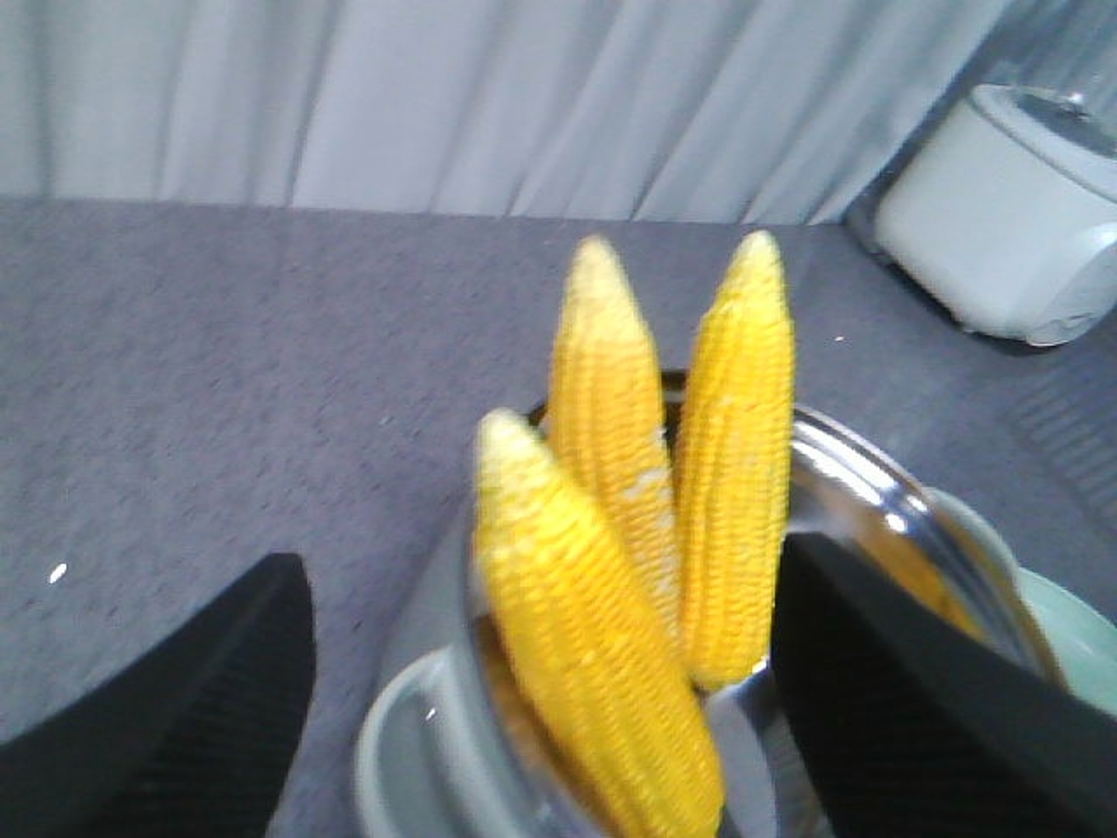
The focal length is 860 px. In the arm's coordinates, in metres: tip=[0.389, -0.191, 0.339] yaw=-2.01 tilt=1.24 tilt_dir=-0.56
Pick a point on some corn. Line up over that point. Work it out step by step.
Corn: at (599, 673)
Spot straight below the gripper: below the image
Error right in the image: about 0.060 m
Error up in the image: about 0.059 m
Image right, in the arm's axes = (cos(yaw), sin(yaw)) = (cos(-2.01), sin(-2.01)) = (-0.425, -0.905)
Image up, in the arm's axes = (-sin(yaw), cos(yaw)) = (0.905, -0.425)
Move = error right * image right + error up * image up = 0.060 * (-0.425, -0.905) + 0.059 * (0.905, -0.425) = (0.028, -0.079) m
New position = tip + move = (0.389, -0.191) + (0.028, -0.079) = (0.417, -0.270) m
Distance to move = sqrt(0.028^2 + (-0.079)^2) = 0.084 m
Lined up before the move (within 0.02 m)? 0.084 >= 0.02, so no
